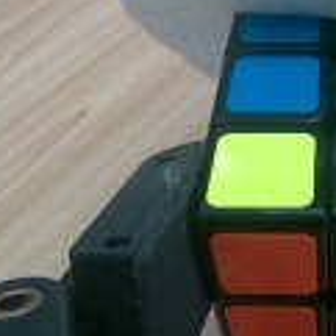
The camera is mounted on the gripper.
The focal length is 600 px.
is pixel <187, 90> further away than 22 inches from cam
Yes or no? No
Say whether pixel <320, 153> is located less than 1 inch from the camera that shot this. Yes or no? No
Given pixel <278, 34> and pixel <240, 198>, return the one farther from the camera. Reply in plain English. Comparing pixel <240, 198> and pixel <278, 34>, the more distant object is pixel <278, 34>.
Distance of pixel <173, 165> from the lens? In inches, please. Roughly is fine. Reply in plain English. Looking through the camera, pixel <173, 165> is about 3 inches away.
